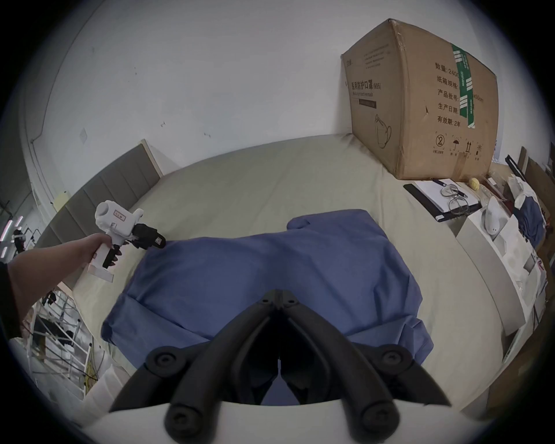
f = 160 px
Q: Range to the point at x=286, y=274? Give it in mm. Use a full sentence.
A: Relative to the camera, the point at x=286, y=274 sits at a depth of 252 millimetres.
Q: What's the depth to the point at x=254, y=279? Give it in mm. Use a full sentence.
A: The point at x=254, y=279 is at a depth of 258 millimetres.
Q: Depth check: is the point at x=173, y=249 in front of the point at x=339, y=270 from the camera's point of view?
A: No.
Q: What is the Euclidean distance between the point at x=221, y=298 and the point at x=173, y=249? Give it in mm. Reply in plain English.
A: Straight-line distance, the point at x=221, y=298 to the point at x=173, y=249: 213 millimetres.
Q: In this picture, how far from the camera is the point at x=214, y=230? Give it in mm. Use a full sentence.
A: Measured from the camera, the point at x=214, y=230 is 407 millimetres away.
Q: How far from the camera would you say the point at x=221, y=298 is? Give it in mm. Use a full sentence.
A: In camera coordinates, the point at x=221, y=298 has a depth of 240 millimetres.
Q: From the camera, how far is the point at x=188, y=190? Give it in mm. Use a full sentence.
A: From the lens, the point at x=188, y=190 is about 677 millimetres away.
